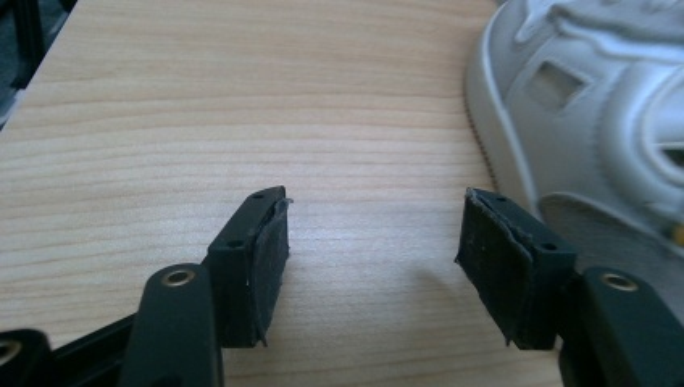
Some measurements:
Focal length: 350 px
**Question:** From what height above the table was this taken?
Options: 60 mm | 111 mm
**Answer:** 111 mm

